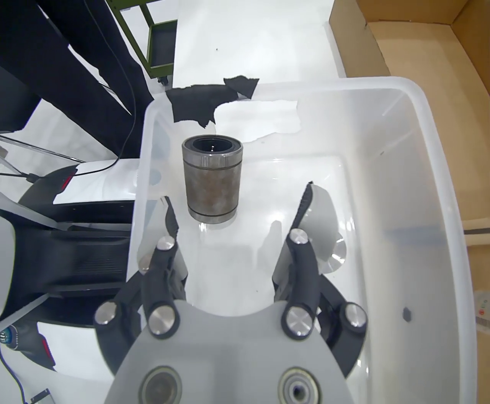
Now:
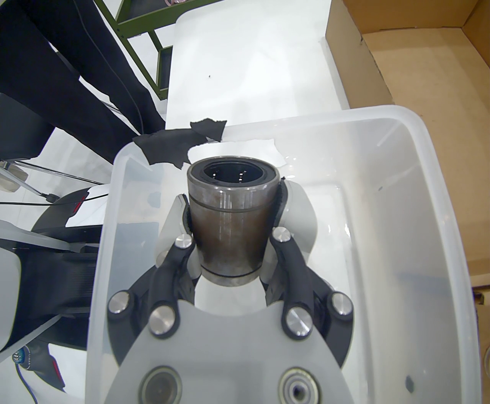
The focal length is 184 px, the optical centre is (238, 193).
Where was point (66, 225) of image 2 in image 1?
[54, 202]
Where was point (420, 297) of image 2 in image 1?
[413, 239]
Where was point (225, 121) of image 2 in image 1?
[257, 79]
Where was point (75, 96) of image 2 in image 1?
[66, 66]
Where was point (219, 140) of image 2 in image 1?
[250, 97]
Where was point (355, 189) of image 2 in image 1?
[355, 160]
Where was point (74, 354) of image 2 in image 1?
[66, 332]
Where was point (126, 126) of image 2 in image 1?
[116, 102]
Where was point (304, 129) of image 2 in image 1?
[324, 92]
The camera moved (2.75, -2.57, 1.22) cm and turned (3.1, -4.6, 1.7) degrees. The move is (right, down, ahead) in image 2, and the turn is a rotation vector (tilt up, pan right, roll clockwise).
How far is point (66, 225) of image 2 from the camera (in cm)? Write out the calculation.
Same point in image 1: (54, 202)
Lens distortion: too large to triangulate
Depth ≈ 51.3 cm
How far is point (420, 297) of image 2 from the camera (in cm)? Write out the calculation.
Same point in image 1: (413, 239)
Lens distortion: too large to triangulate
Depth ≈ 9.4 cm
